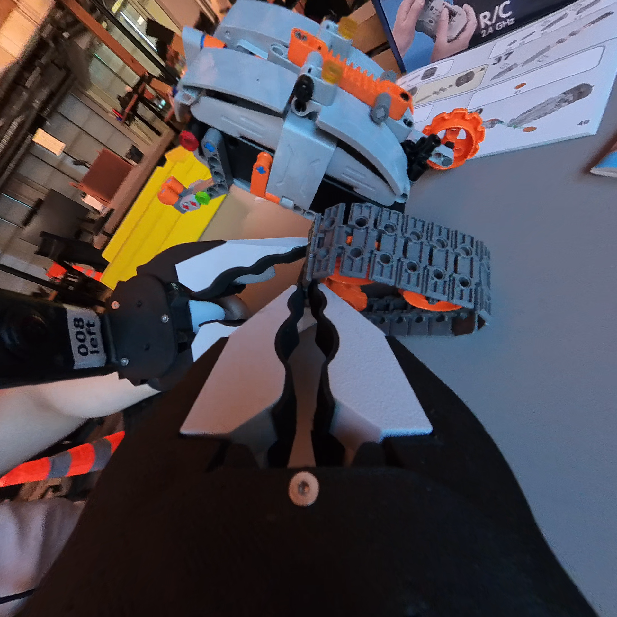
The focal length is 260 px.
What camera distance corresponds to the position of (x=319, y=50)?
0.10m

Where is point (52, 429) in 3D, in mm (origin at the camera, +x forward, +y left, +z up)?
(338, 335, -158)

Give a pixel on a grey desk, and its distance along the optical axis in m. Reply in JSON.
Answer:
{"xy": [534, 367], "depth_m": 0.118}

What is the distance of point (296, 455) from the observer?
17.7 cm

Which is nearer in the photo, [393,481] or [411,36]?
[393,481]

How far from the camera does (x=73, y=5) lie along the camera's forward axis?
4262 mm

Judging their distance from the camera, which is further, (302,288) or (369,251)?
(302,288)

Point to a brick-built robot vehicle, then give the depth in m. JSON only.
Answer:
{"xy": [300, 113], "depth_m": 0.098}

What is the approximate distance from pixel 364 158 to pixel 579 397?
0.13 metres

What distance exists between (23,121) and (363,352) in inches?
299.20

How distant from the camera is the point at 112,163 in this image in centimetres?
225.4

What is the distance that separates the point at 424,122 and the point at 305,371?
237 millimetres

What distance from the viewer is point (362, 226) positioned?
0.381 ft

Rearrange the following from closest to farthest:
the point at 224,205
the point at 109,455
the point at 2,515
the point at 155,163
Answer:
the point at 2,515
the point at 224,205
the point at 109,455
the point at 155,163

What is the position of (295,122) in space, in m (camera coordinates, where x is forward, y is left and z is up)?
(0.100, 0.005, 0.072)

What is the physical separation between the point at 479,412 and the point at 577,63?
0.22 metres

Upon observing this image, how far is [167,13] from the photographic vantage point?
4.57 metres

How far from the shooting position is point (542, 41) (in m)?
0.18

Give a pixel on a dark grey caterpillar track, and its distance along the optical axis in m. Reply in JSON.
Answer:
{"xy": [410, 254], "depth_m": 0.111}

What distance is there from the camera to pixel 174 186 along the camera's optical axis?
15.0cm
